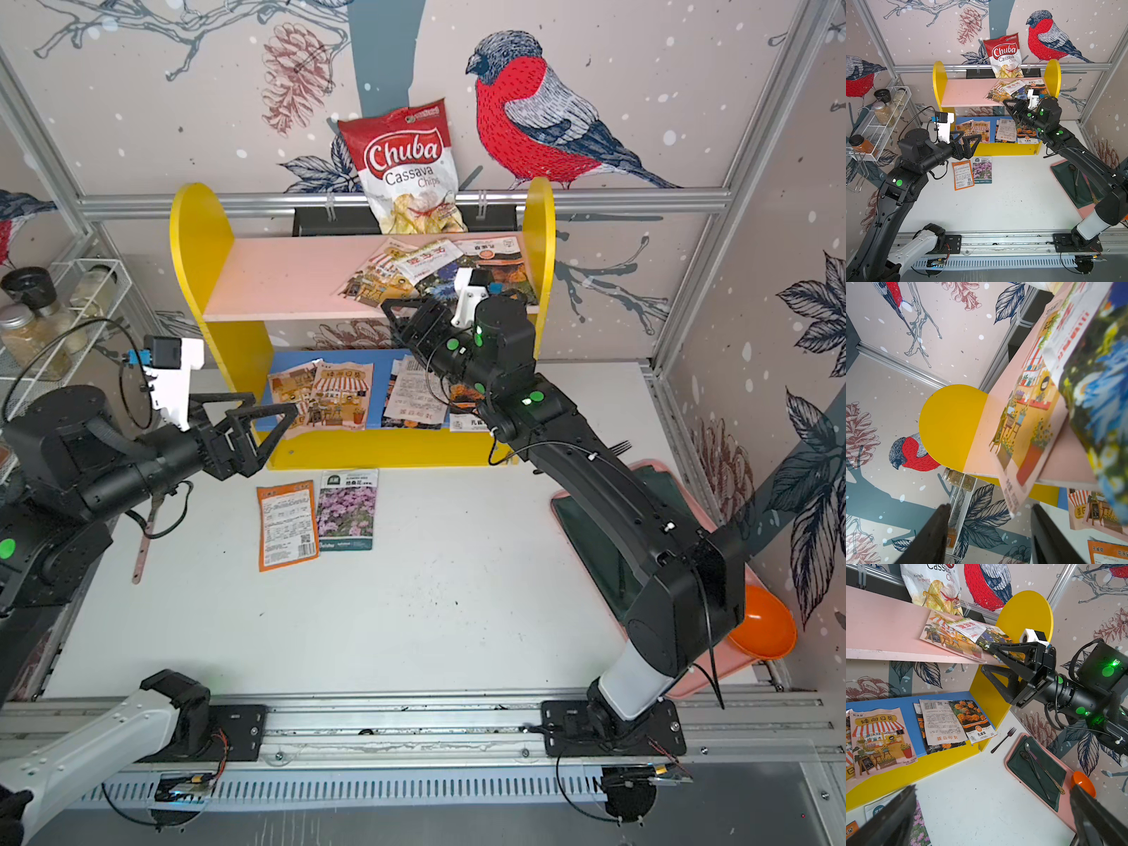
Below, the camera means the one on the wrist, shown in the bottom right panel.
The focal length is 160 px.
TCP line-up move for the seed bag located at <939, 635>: Left 9.5 cm; up 6.0 cm.
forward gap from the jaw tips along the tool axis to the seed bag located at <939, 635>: 23.7 cm.
